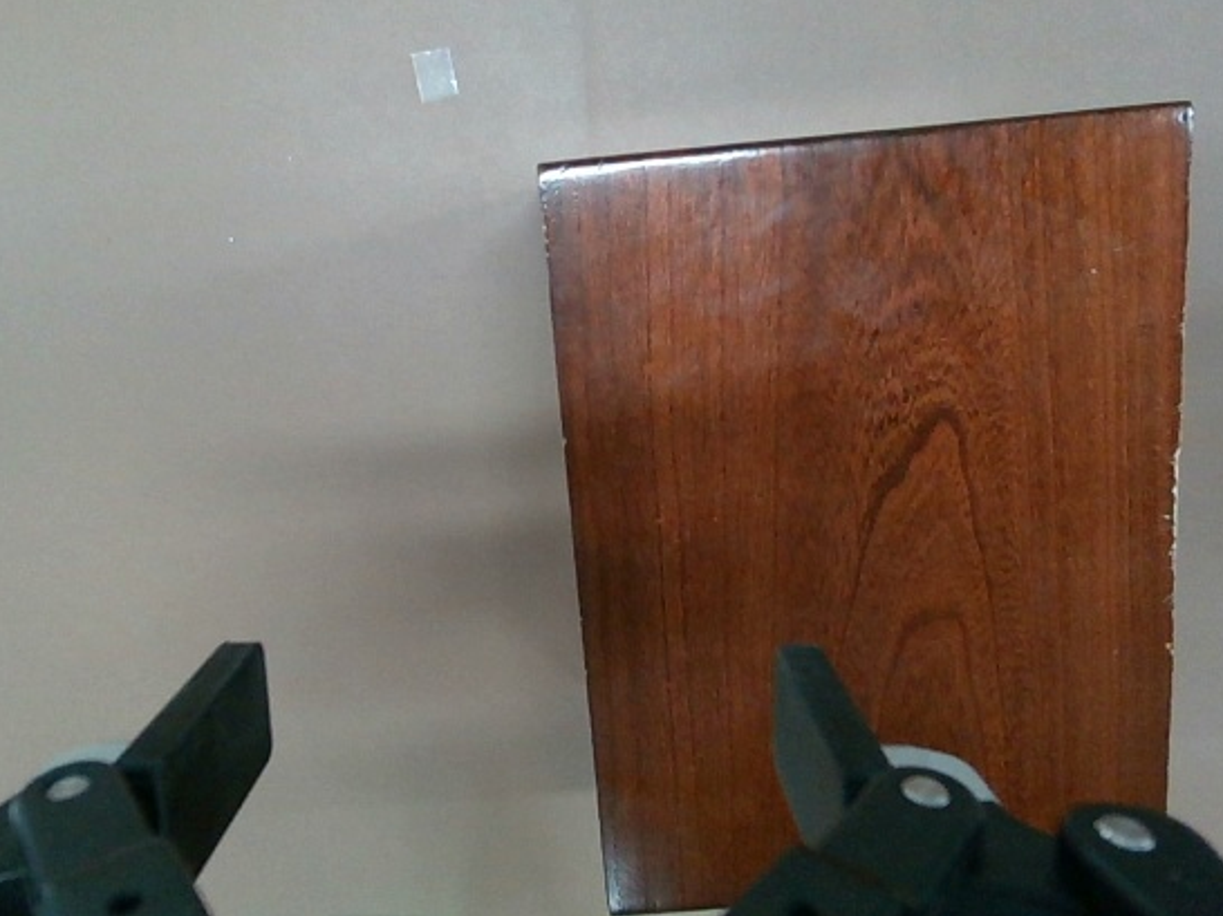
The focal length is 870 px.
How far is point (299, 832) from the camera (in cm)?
63.3
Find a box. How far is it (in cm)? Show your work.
Pixel: (879, 493)
Edge pixels: (574, 539), (1174, 482)
Span in the image = sqrt((1174 - 574)^2 + (539 - 482)^2) = 603 px
Real span: about 25.5 cm
Depth = focal length * real span / span in the image = 870 * 25.5 / 603 = 36.8 cm
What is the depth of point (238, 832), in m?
0.633
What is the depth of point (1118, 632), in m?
0.377
